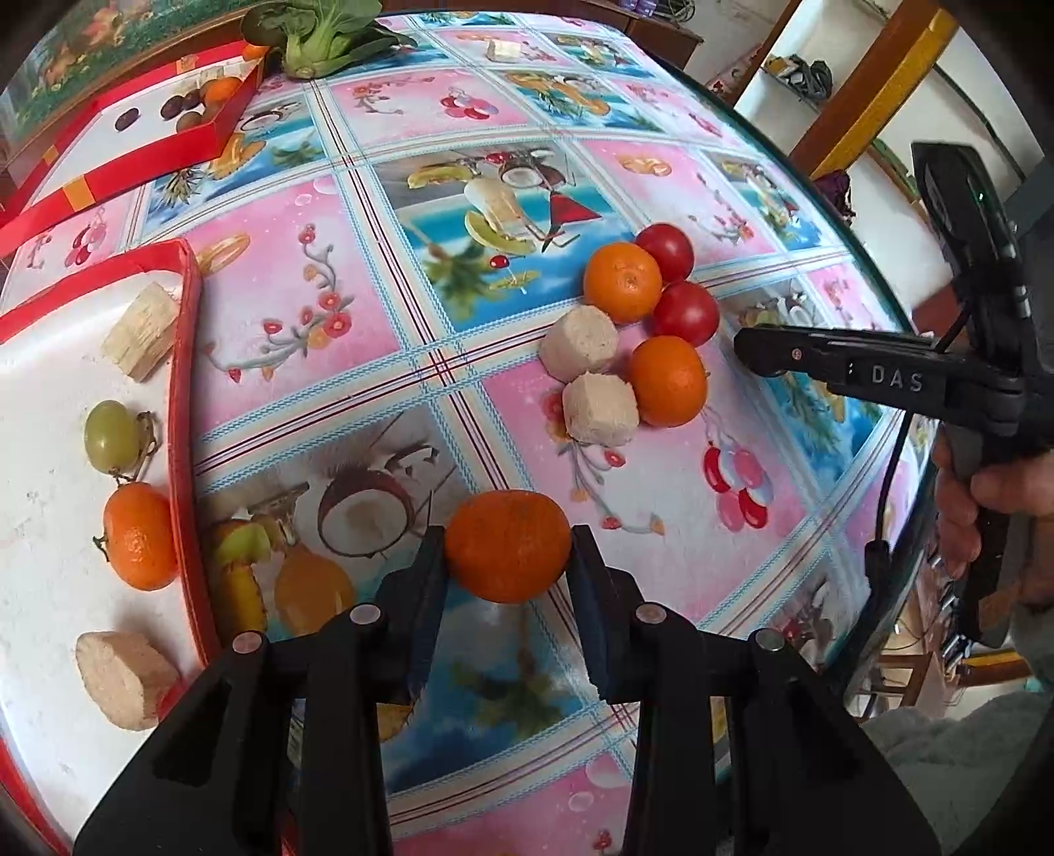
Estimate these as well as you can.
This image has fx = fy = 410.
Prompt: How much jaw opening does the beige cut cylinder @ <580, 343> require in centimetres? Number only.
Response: 3.1

